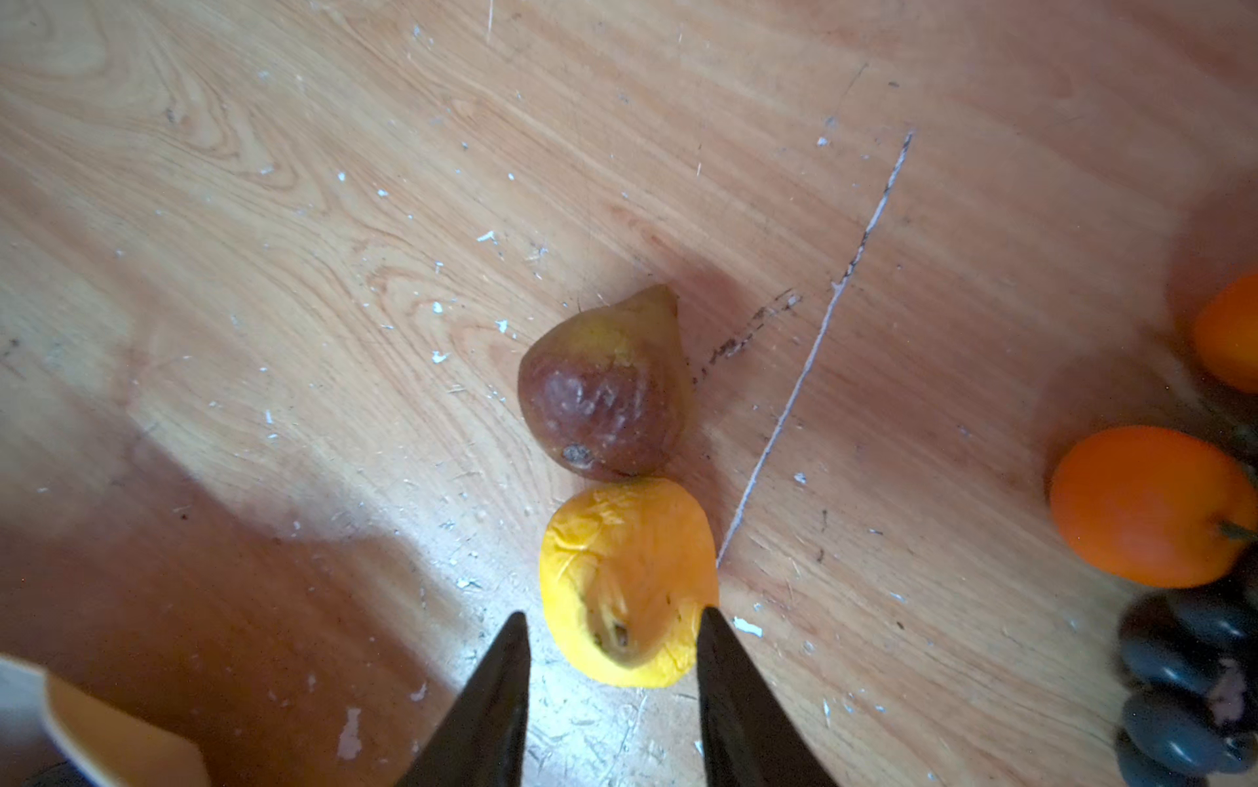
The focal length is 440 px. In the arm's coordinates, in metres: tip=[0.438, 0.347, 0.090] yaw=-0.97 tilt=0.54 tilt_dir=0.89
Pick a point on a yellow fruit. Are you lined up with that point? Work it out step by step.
Yellow fruit: pixel (626, 545)
Spot straight below the gripper: (620, 597)
Offset right in the picture ≈ 0.001 m
Offset up in the picture ≈ 0.008 m
Picture right, in the arm's axes = (cos(yaw), sin(yaw)) = (cos(-0.97), sin(-0.97)) = (0.565, -0.825)
Picture up, in the arm's axes = (-sin(yaw), cos(yaw)) = (0.825, 0.565)
Move = offset right × picture right + offset up × picture up = 0.001 × (0.565, -0.825) + 0.008 × (0.825, 0.565) = (0.007, 0.004) m
Target = tip + move = (0.438, 0.347) + (0.007, 0.004) = (0.445, 0.351) m
Distance to move = √(0.007² + 0.004²) = 0.008 m
Lined up (within 0.02 m)? 0.008 < 0.02, so yes
